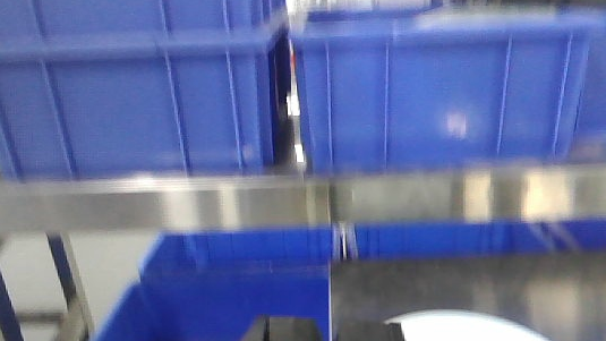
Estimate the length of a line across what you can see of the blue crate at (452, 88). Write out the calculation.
True size ≈ 32.0 cm
Endpoints: (300, 93), (581, 85)
Apparent size = √((581 - 300)² + (93 - 85)²) = 281 px
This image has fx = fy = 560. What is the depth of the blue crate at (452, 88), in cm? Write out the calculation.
Distance = focal length × true size / apparent size = 560 × 32.0 / 281 = 63.8 cm
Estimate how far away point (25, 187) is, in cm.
64.3
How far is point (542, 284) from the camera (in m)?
0.591
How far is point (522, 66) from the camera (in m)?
0.627
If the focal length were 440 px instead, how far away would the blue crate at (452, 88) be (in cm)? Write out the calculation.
Distance = focal length × true size / apparent size = 440 × 32.0 / 281 = 50.1 cm
